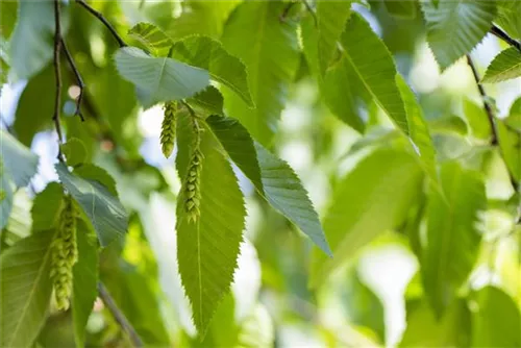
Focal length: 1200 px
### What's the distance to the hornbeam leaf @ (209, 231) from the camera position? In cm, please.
The hornbeam leaf @ (209, 231) sits about 49.8 centimeters away.

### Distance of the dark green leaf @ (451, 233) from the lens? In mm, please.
The dark green leaf @ (451, 233) sits about 690 millimeters away.

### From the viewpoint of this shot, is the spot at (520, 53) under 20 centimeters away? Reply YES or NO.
NO

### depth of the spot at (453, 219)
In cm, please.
68.9 centimeters or so.

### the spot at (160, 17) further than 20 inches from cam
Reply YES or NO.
YES

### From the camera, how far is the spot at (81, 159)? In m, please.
Estimated at 0.554 meters.

